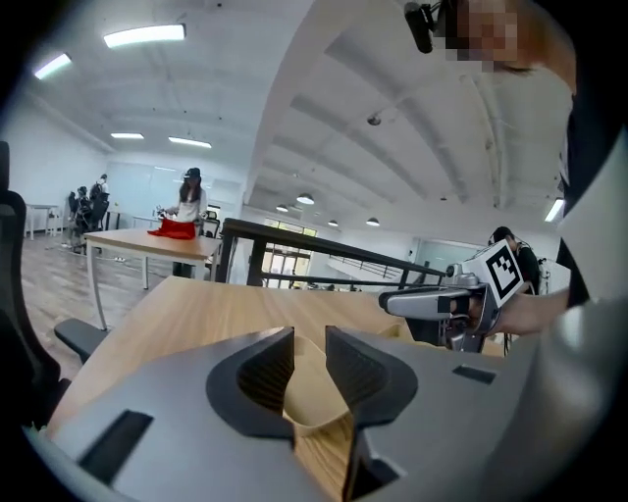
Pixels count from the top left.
The spot at [358, 156] sits deeper in the scene than the spot at [238, 234], by 3.11 m.
The spot at [396, 184] sits deeper in the scene than the spot at [222, 335], by 4.37 m.
The spot at [343, 164] sits deeper in the scene than the spot at [301, 356], by 4.02 m.
